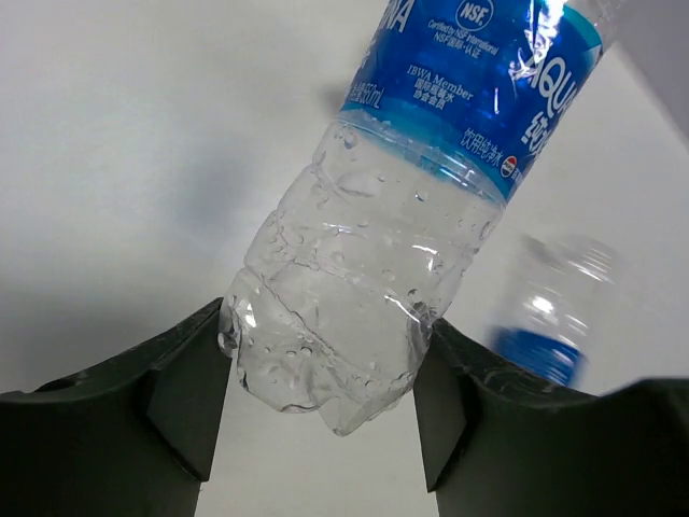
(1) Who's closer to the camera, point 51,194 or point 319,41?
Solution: Point 51,194 is closer.
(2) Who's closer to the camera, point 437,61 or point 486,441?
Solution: Point 486,441 is closer.
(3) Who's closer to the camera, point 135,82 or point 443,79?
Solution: Point 443,79 is closer.
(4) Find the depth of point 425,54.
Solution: That's 99 millimetres.
